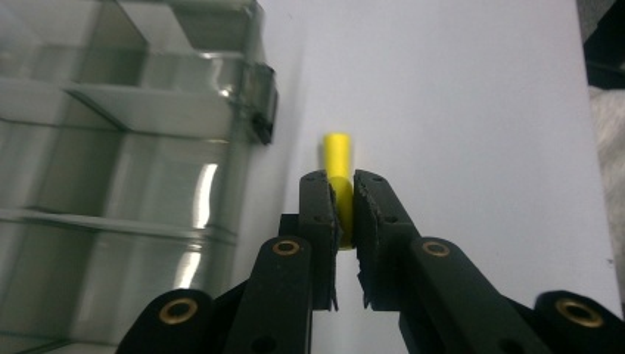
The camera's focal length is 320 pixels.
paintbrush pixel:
Not in the image.
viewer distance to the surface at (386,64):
171 mm.
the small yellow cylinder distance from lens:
145 mm.
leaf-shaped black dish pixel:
Can't see any leaf-shaped black dish.
